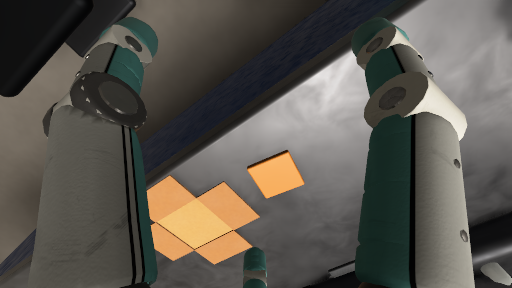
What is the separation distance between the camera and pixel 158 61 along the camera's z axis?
42.58 inches

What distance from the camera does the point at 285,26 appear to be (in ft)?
3.31

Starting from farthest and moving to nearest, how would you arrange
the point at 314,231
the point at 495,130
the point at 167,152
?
1. the point at 167,152
2. the point at 314,231
3. the point at 495,130

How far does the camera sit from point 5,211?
158.1cm

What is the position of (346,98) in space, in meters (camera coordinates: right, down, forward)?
(0.120, -0.060, 0.298)

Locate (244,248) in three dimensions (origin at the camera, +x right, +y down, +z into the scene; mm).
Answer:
(-23, 208, 448)

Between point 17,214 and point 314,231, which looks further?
point 17,214

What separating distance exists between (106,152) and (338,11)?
2.477ft

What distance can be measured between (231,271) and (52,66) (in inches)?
50.42

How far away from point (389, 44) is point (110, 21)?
1.14 metres

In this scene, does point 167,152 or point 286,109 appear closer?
point 286,109

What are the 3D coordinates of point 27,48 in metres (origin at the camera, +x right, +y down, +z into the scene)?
(-0.613, -0.256, 0.605)

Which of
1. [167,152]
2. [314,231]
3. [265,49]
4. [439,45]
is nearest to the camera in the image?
[439,45]

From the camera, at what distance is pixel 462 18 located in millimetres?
252

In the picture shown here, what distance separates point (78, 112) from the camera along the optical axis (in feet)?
0.17

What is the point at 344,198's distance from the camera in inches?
15.35

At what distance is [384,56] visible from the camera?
0.242ft

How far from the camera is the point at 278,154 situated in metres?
0.34

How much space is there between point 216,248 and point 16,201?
190.2cm

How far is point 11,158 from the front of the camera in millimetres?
1356

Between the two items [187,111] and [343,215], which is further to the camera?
[187,111]

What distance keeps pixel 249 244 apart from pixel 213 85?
88.1cm

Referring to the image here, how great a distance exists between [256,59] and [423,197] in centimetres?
93.3
